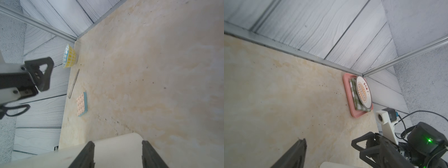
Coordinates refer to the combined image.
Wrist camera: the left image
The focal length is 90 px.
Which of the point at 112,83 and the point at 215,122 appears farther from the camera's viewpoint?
the point at 112,83

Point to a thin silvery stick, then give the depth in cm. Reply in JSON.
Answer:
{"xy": [74, 83], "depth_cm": 55.4}

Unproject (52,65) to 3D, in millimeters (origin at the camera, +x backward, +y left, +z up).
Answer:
(-206, 122, 35)

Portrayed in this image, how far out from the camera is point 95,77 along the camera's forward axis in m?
0.358

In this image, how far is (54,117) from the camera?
2.157 feet

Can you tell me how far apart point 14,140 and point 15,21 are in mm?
682

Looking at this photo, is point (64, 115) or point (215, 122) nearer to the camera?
point (215, 122)

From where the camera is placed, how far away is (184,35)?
14.2 cm

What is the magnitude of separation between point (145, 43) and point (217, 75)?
130 millimetres

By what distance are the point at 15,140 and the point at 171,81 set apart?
2.928 ft

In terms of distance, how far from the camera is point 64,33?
2.047ft

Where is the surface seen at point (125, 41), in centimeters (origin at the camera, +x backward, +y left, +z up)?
(-25.2, -3.9, 10.6)

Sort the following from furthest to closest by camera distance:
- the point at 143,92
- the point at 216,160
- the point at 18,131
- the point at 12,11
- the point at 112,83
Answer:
the point at 18,131, the point at 12,11, the point at 112,83, the point at 143,92, the point at 216,160

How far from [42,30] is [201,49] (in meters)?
0.790

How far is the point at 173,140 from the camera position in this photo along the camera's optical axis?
13.2 centimetres

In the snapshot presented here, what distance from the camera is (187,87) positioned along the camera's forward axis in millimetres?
128

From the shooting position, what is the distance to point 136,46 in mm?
218

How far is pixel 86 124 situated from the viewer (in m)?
0.370
